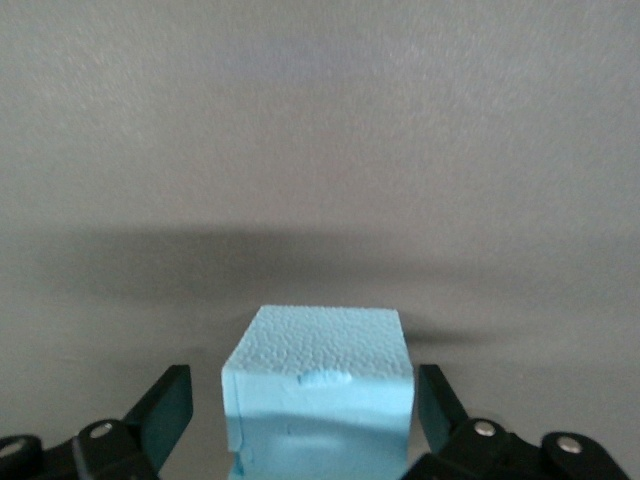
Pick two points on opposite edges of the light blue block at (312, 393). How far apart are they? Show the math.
True size ~ 5.6 cm
Edges: (223, 393), (413, 393)
Size in pixels = 413 - 223 = 190 px
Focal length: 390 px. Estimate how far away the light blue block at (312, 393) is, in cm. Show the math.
Distance = focal length * true size / size in pixels = 390 * 5.6 / 190 = 11.5 cm
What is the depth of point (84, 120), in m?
0.159
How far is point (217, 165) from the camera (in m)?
0.160
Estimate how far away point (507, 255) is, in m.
0.161
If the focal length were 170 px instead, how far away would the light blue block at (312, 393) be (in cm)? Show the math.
Distance = focal length * true size / size in pixels = 170 * 5.6 / 190 = 5.0 cm
